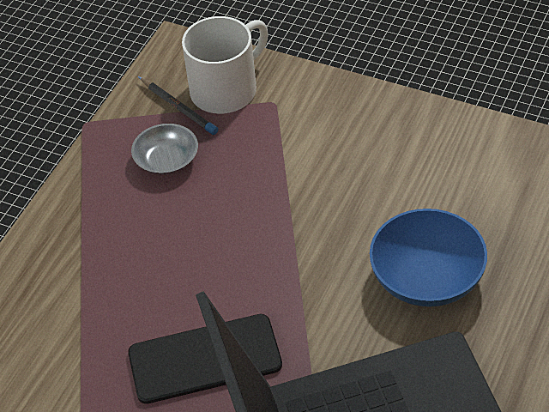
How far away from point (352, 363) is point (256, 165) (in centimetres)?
30.4

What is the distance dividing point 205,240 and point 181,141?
0.490 ft

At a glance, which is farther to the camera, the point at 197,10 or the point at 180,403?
the point at 197,10

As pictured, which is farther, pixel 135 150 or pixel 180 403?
pixel 135 150

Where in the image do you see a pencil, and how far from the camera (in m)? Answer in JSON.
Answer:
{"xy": [180, 106], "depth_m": 1.591}

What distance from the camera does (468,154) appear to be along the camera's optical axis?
1529 mm

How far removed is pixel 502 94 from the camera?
249.4 centimetres

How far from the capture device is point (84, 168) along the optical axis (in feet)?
5.080

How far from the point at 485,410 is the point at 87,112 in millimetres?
1414

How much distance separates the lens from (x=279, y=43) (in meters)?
2.624

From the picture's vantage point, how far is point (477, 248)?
140.5 cm

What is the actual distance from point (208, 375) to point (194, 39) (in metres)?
0.447

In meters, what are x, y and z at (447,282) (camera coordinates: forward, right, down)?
(1.407, 0.184, 0.082)

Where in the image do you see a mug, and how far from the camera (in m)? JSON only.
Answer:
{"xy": [226, 76], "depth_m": 1.548}

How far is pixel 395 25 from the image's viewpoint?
2637mm

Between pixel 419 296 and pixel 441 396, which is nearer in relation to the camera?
pixel 441 396

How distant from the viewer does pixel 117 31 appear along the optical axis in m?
2.677

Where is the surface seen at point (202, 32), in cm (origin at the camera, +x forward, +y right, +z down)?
(159.1, -8.6, -20.9)

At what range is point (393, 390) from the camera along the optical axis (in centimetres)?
131.1
